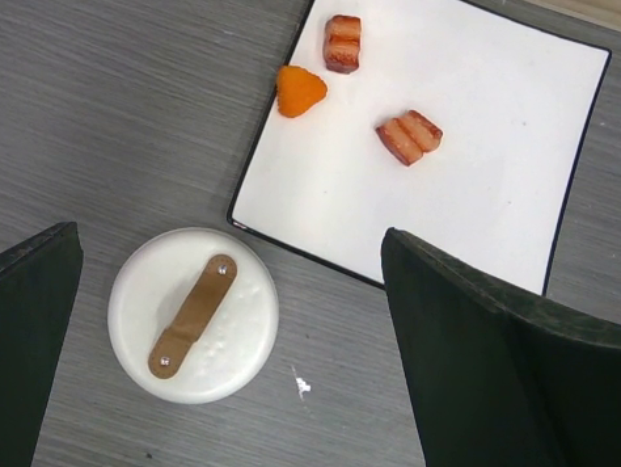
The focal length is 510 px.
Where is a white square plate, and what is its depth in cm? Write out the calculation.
Position in the image: (473, 189)
Edges: (278, 80), (566, 198)
Size in the image = √((566 − 278)² + (198 − 80)²) = 311 px
Actual size ≈ 21.4 cm
Distance = focal length × actual size ÷ size in the image = 510 × 21.4 ÷ 311 = 35.1 cm
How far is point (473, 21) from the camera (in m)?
0.37
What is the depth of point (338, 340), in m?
0.34
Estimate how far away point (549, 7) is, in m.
0.38
